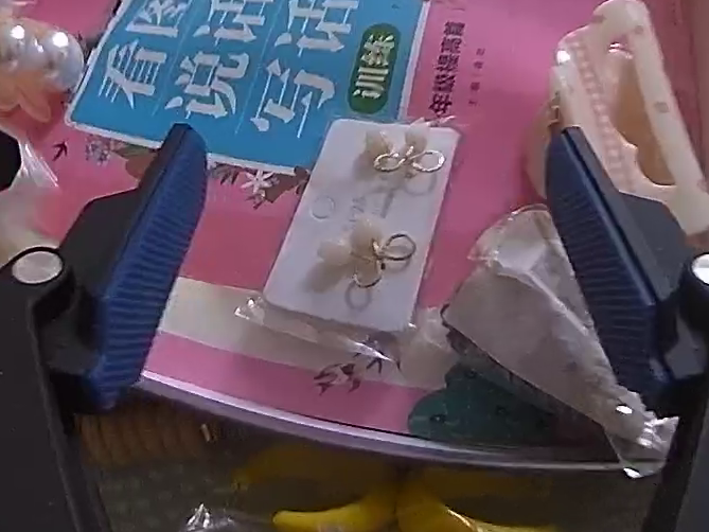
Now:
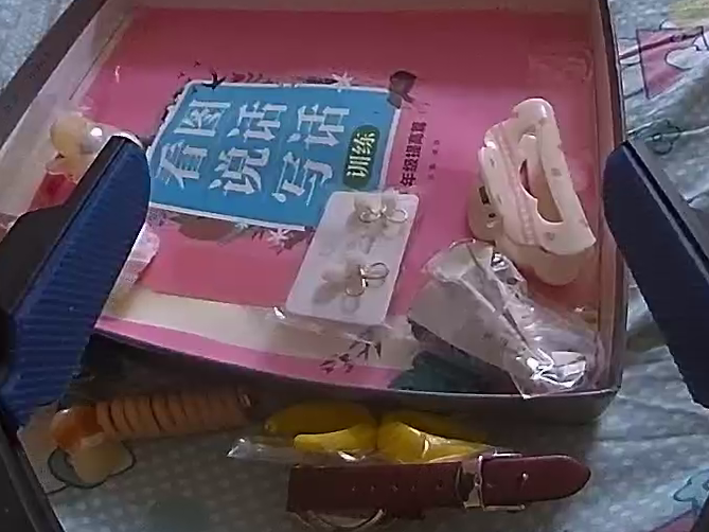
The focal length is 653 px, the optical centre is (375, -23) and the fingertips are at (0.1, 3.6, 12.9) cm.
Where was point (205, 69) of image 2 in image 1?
out of view
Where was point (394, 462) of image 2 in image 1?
out of view
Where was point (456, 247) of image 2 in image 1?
[517, 217]
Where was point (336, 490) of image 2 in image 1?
out of view
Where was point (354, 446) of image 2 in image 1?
[364, 530]
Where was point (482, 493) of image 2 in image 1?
out of view
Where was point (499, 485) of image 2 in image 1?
out of view
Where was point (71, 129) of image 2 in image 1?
out of view
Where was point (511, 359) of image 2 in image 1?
[607, 408]
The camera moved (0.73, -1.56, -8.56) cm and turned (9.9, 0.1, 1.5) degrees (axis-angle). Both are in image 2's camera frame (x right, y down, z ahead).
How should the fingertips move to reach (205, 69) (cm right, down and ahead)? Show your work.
In image 1: out of view, so can't triangulate
Estimated depth ~ 35.9 cm
Right of the camera ~ -9.6 cm
Down from the camera ~ 5.2 cm
From the fingertips = (right, down, depth) - fingertips = (-9.6, 5.2, 35.9) - (0.1, 3.6, 12.9) = (-9.7, 1.6, 23.0) cm
Is that point where the fingertips would close? no
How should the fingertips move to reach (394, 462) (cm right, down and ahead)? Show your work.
In image 1: out of view, so can't triangulate
Estimated depth ~ 15.2 cm
Right of the camera ~ 0.6 cm
Down from the camera ~ 14.2 cm
From the fingertips = (right, down, depth) - fingertips = (0.6, 14.2, 15.2) - (0.1, 3.6, 12.9) = (0.5, 10.6, 2.3) cm
Is that point where the fingertips would close? no
